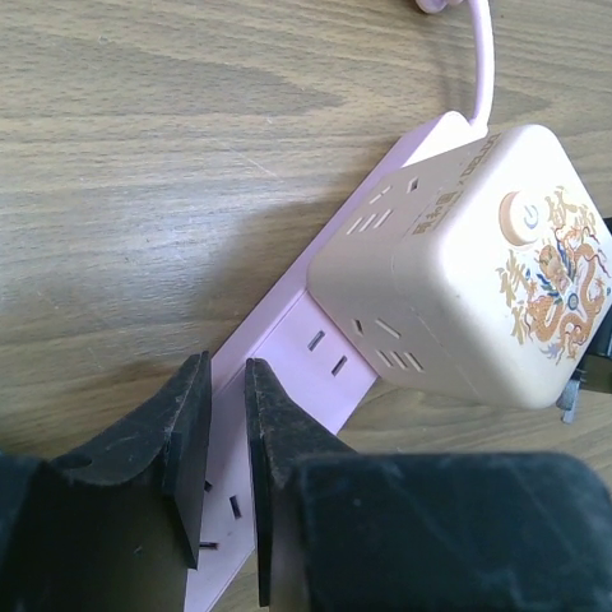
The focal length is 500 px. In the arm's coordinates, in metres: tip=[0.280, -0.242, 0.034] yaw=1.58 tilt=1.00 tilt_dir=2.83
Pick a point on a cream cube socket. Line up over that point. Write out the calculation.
Cream cube socket: at (472, 277)
Where the gripper would land: (224, 366)
Offset right in the picture ~ 0.031 m
Offset up in the picture ~ 0.022 m
Picture right, in the arm's axes = (cos(yaw), sin(yaw)) = (cos(1.58), sin(1.58)) = (-0.009, 1.000)
Picture up, in the arm's axes = (-sin(yaw), cos(yaw)) = (-1.000, -0.009)
Move = offset right * picture right + offset up * picture up = 0.031 * (-0.009, 1.000) + 0.022 * (-1.000, -0.009) = (-0.022, 0.031) m
Target = tip + move = (0.280, -0.242) + (-0.022, 0.031) = (0.258, -0.211) m
Length of the move = sqrt((-0.022)**2 + 0.031**2) = 0.038 m
Lined up to begin with (within 0.02 m)? 0.038 >= 0.02, so no
